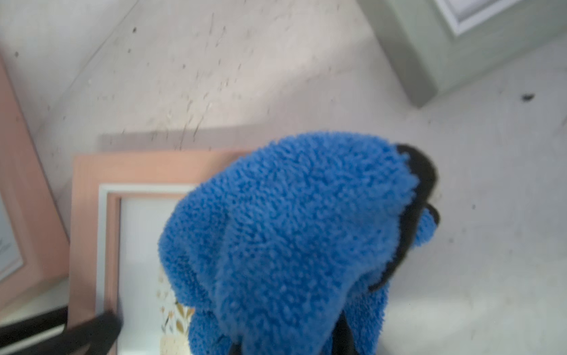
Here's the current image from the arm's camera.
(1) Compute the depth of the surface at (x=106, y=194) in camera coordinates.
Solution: Roughly 139 mm.
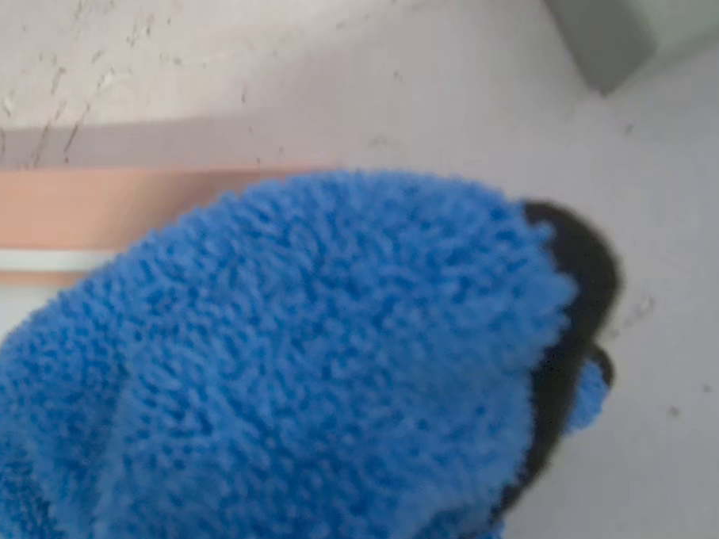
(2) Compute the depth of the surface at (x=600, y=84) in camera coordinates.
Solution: Roughly 128 mm.
